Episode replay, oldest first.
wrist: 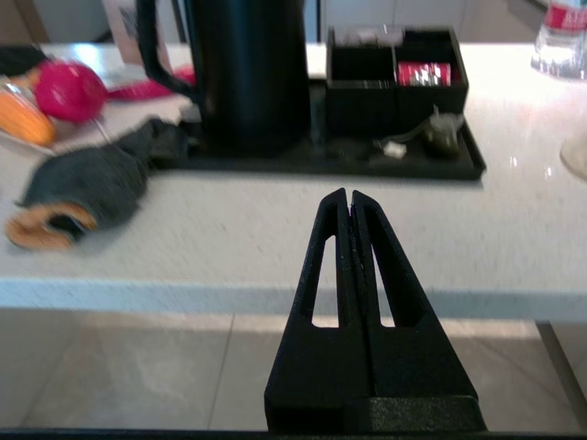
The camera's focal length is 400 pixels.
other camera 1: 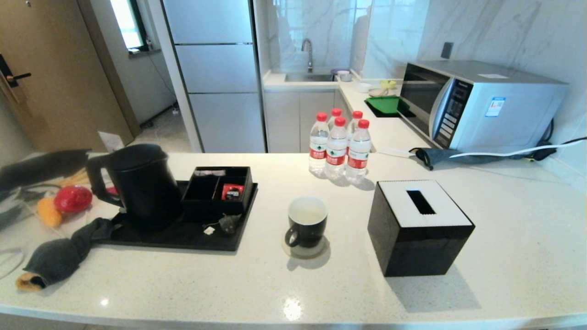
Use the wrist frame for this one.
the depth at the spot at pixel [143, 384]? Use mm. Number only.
1148

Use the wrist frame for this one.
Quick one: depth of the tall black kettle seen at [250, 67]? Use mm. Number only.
423

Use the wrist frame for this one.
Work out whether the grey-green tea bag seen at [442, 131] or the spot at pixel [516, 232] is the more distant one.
grey-green tea bag seen at [442, 131]

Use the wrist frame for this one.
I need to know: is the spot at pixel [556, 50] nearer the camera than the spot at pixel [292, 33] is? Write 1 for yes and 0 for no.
0

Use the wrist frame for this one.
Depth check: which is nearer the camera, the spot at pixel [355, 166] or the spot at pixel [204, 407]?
spot at pixel [355, 166]

